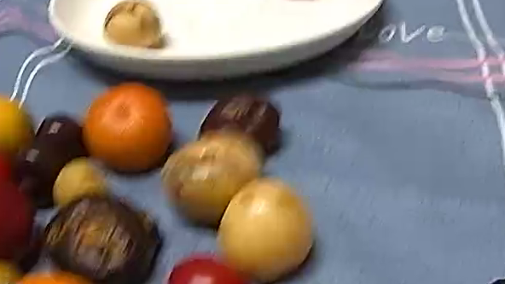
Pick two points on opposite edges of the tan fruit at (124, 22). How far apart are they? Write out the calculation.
Physical size: about 3.8 cm
Edge pixels: (104, 21), (162, 24)
Apparent size = sqrt((162 - 104)^2 + (24 - 21)^2) = 58 px
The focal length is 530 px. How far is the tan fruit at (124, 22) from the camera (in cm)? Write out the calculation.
Distance = focal length * physical size / apparent size = 530 * 3.8 / 58 = 34.7 cm
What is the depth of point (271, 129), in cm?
26.1
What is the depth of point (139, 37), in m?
0.330
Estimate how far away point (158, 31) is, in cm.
33.9
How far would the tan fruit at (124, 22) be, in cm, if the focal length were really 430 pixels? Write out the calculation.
Distance = focal length * physical size / apparent size = 430 * 3.8 / 58 = 28.2 cm
